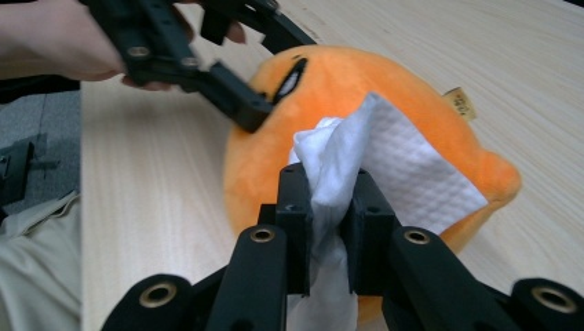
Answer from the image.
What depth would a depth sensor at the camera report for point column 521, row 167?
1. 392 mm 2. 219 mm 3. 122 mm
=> 2
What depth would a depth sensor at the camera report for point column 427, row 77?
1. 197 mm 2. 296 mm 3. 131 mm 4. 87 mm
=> 2
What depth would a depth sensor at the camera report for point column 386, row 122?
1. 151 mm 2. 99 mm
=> 2
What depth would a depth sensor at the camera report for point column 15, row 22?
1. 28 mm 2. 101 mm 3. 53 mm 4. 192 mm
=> 4
